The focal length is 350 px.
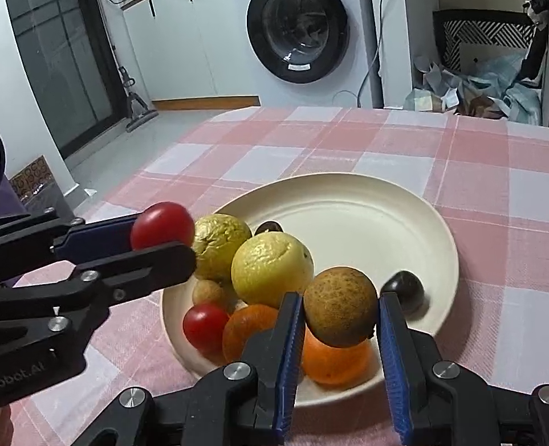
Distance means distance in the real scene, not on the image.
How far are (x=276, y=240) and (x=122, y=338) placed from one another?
5.95 inches

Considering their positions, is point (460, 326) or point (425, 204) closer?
point (460, 326)

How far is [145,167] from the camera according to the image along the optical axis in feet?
1.577

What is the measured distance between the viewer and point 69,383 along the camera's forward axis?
22.0 cm

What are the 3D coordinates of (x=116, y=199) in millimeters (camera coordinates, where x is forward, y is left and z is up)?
(429, 211, 30)

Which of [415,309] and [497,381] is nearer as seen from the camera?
[497,381]

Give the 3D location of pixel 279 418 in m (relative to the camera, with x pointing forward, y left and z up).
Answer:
(0.072, 0.001, -0.045)

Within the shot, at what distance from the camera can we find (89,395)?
209 millimetres

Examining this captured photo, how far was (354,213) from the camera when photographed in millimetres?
271

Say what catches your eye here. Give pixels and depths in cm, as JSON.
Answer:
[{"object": "brown round fruit", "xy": [340, 306], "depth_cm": 10.7}, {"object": "yellow citrus fruit", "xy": [272, 259], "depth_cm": 19.7}, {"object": "washing machine", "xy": [299, 34], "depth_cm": 142.0}, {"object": "small tan fruit", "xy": [212, 291], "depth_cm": 22.2}]

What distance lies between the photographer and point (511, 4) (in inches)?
42.29

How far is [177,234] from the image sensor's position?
0.506 feet

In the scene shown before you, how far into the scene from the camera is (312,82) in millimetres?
1330

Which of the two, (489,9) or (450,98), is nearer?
(450,98)

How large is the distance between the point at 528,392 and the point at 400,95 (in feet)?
4.249

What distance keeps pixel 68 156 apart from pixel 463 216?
2437 mm

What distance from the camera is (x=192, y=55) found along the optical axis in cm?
185.4

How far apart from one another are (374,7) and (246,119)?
0.907 m
